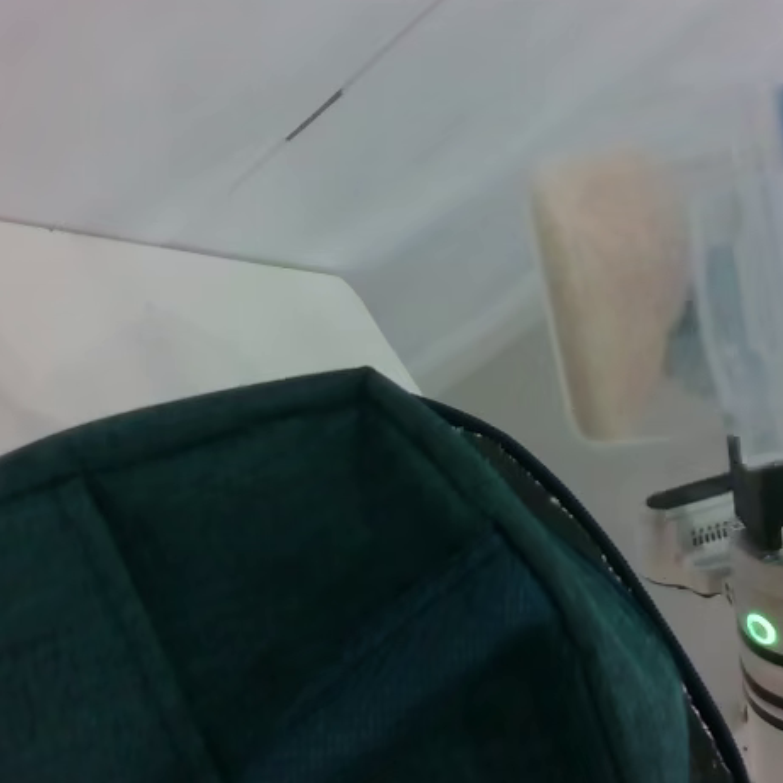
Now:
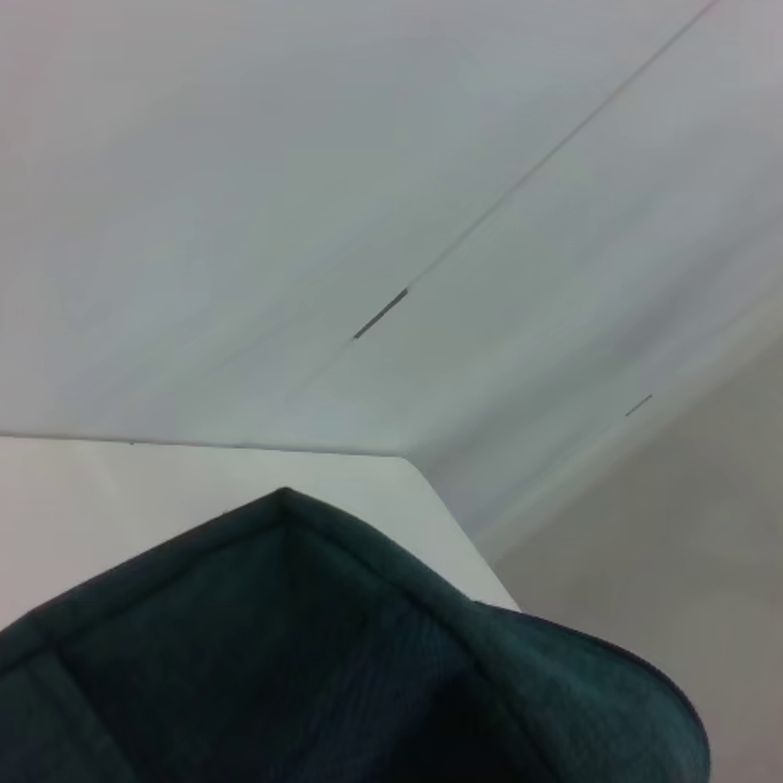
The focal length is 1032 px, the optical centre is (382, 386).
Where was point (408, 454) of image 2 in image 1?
[344, 273]
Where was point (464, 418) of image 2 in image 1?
[401, 241]
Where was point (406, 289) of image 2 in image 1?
[341, 91]
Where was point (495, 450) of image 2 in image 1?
[432, 279]
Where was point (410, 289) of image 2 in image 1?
[344, 91]
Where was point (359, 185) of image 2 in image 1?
out of view
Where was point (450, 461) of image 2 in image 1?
[387, 286]
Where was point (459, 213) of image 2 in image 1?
[396, 10]
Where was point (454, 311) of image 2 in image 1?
[390, 122]
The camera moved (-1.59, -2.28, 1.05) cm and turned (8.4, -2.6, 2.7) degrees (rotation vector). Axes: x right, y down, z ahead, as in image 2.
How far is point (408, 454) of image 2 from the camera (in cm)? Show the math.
In image 1: (344, 273)
Lens distortion: small
Corrected for the turn = (344, 273) rotated by (-8.4, 2.6, -2.7) degrees = (389, 426)
Disparity in y = 426 - 454 = -28 px
Pixels from centre = 426 - 386 = 40 px
Depth = (focal length * move down - pixels from centre * move ahead) / disparity = (1032 * (-2.28) - 40 * 1.05) / (-28) = (-2352.96 - 42) / (-28) = -2394.96 / (-28) = 85.5 cm
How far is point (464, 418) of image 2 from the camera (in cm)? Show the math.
In image 1: (401, 241)
Lens distortion: small
Corrected for the turn = (401, 241) rotated by (-8.4, 2.6, -2.7) degrees = (444, 391)
Disparity in y = 391 - 418 = -27 px
Pixels from centre = 391 - 386 = 5 px
Depth = (focal length * move down - pixels from centre * move ahead) / disparity = (1032 * (-2.28) - 5 * 1.05) / (-27) = (-2352.96 - 5.25) / (-27) = -2358.21 / (-27) = 87.3 cm
